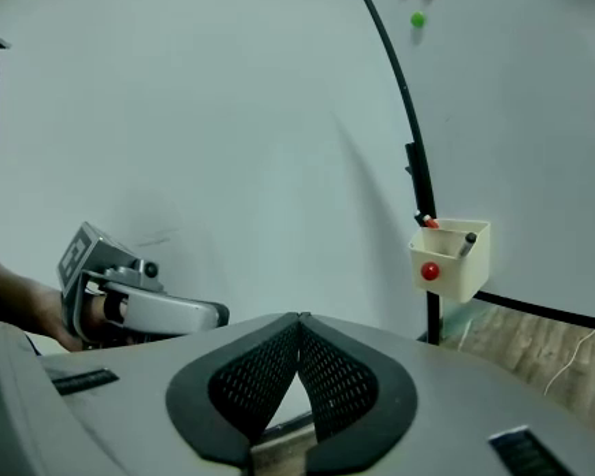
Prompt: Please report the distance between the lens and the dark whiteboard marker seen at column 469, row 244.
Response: 22.6 centimeters.

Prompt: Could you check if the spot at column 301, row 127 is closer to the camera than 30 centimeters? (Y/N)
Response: N.

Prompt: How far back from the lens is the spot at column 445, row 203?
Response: 34.5 centimeters.

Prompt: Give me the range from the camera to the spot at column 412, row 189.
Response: 95.4 centimeters.

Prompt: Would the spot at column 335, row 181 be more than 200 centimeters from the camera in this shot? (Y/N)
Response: N.

